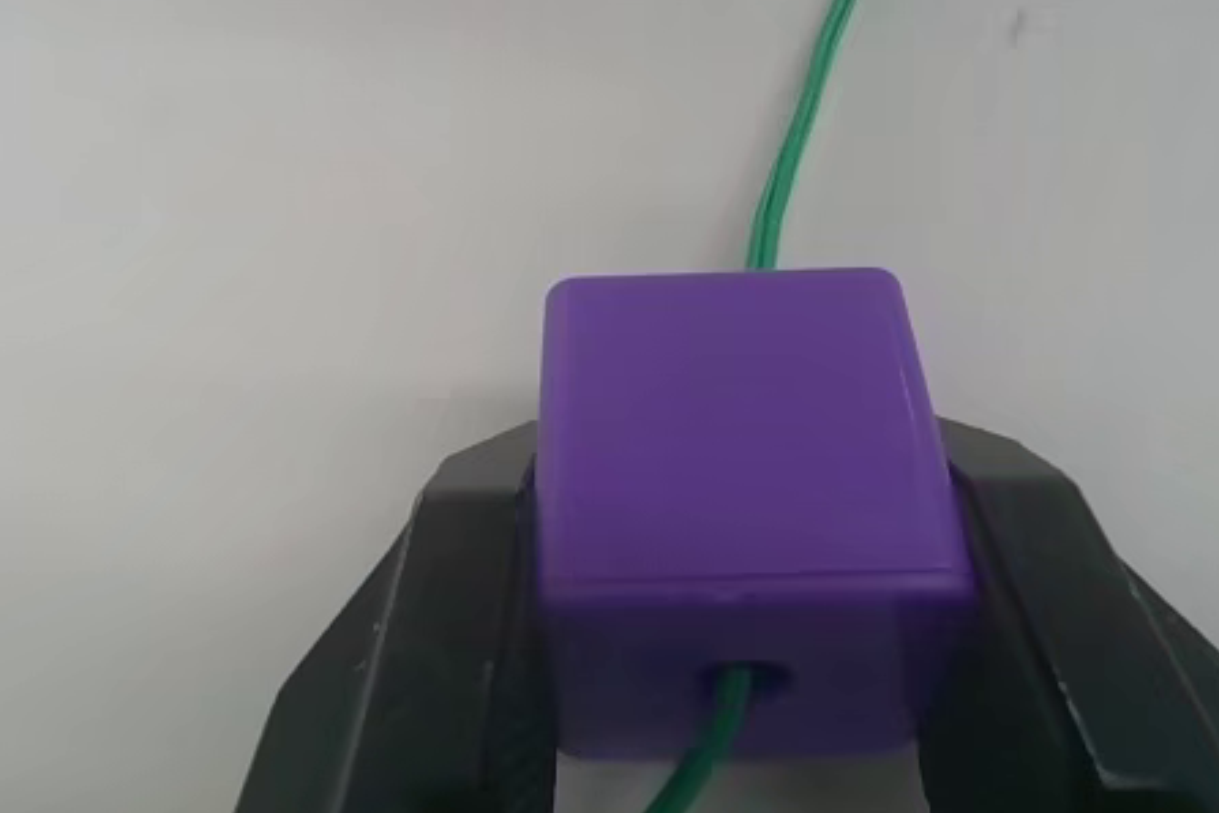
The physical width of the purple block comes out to 28 millimetres.
